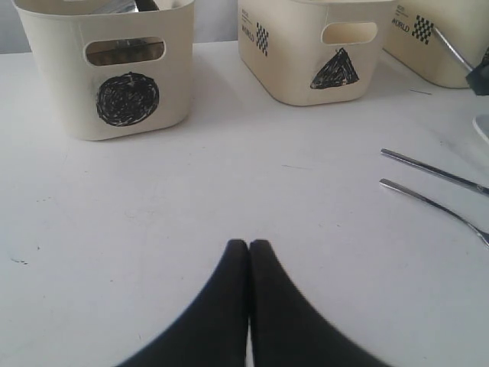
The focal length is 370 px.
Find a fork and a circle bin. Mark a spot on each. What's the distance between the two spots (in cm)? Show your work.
Fork: at (387, 183), depth ≈ 40.5 cm
Circle bin: at (116, 70), depth ≈ 37.7 cm
Difference across the image ≈ 30.3 cm
Depth difference = 40.5 - 37.7 = 2.8 cm
Straight-line distance = sqrt(difference across the image^2 + depth difference^2) = sqrt(30.3^2 + 2.8^2) = 30.4 cm
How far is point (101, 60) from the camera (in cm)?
37.9
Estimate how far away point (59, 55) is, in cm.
34.4
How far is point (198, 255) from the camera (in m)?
0.306
